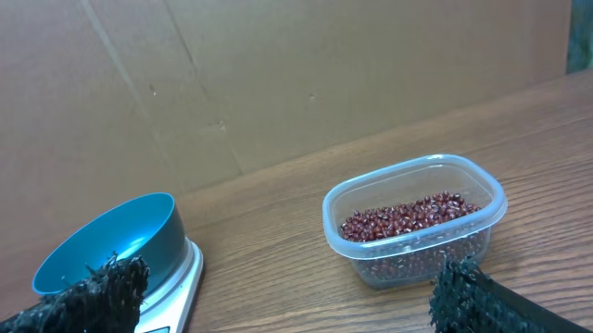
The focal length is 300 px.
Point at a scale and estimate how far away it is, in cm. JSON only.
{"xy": [165, 306], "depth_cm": 34.0}
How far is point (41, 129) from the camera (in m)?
0.622
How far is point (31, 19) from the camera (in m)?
0.541
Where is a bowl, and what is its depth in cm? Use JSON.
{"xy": [398, 260], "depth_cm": 26.0}
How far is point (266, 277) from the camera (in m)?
0.362
